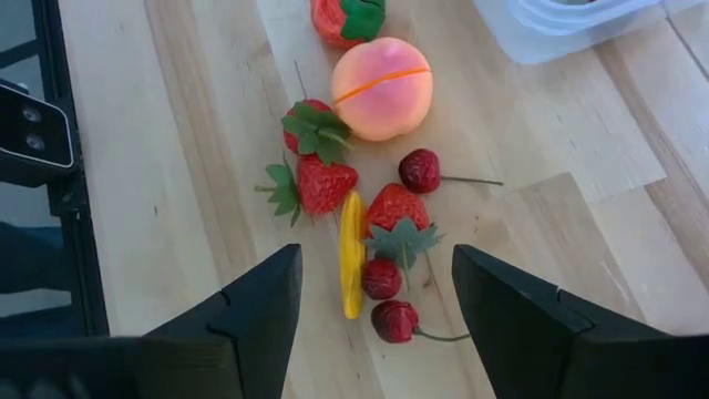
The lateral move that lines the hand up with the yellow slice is 1.1 cm left.
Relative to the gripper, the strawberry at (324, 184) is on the left.
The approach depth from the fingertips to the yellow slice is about 7.0 cm.
